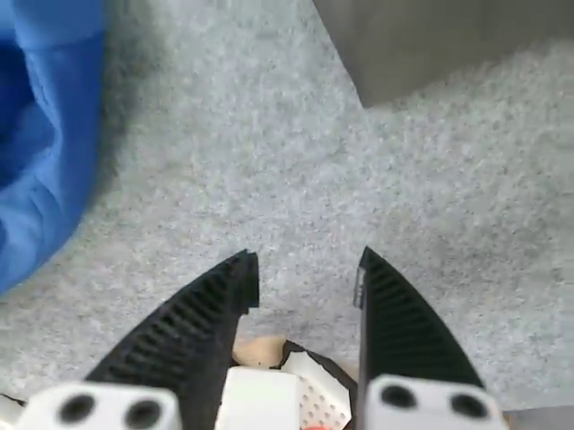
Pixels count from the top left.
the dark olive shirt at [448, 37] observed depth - 0.134 metres.
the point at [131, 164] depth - 0.190 metres.
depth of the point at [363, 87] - 0.144 metres.
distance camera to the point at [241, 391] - 0.210 metres.
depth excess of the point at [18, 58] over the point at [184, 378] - 0.084 metres.
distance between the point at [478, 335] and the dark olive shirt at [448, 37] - 0.170 metres.
